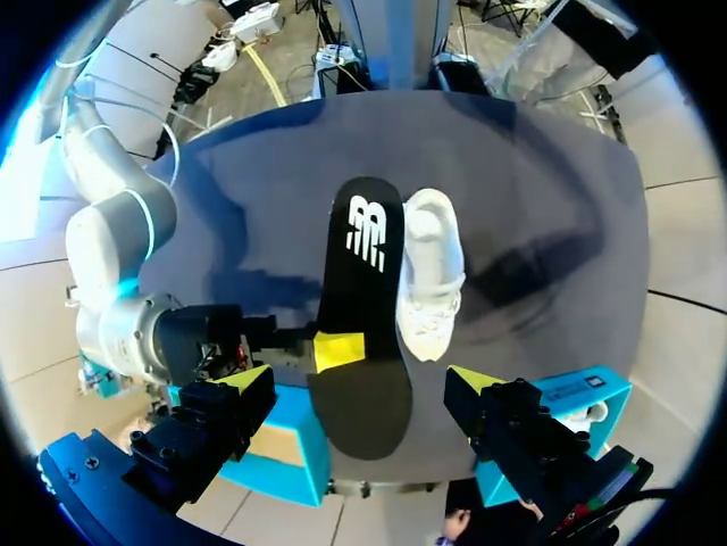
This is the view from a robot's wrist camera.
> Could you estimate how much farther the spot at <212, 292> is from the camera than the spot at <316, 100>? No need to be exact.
Roughly 82 millimetres
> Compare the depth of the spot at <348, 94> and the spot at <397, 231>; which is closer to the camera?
The spot at <397, 231>
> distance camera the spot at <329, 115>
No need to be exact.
Roughly 419 millimetres
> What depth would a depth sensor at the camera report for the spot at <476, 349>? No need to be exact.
Roughly 427 millimetres
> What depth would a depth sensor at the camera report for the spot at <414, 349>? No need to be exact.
Roughly 394 millimetres
